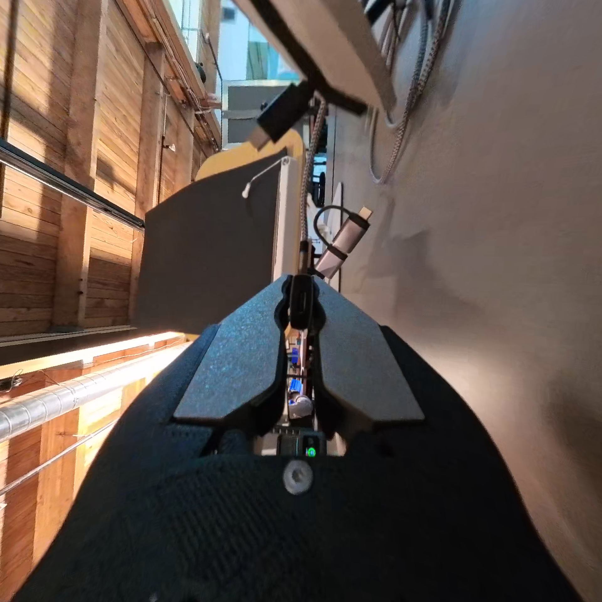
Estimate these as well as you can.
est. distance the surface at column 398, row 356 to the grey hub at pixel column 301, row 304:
1.6 inches
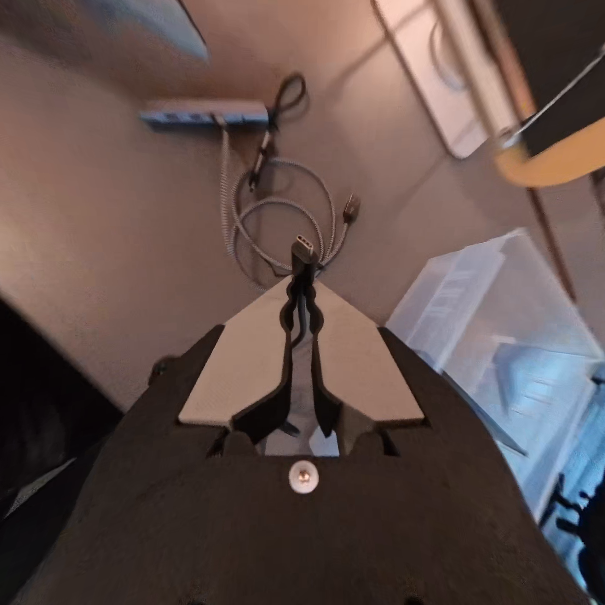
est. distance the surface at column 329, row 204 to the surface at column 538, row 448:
14.1 inches
